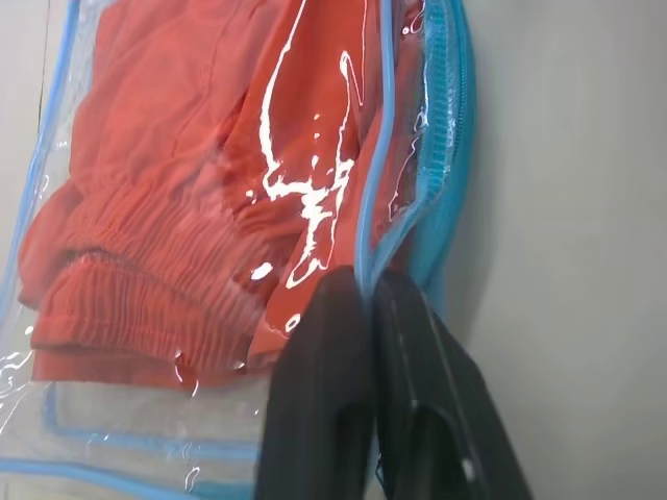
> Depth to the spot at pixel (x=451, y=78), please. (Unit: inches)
4.5 in
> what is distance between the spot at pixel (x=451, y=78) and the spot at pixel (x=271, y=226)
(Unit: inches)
2.6 in
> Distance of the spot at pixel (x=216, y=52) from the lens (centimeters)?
15.4 cm
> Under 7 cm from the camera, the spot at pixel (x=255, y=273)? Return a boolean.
False
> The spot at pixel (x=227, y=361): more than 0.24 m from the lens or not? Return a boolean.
False
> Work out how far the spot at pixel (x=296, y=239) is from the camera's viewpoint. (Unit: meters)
0.116 m
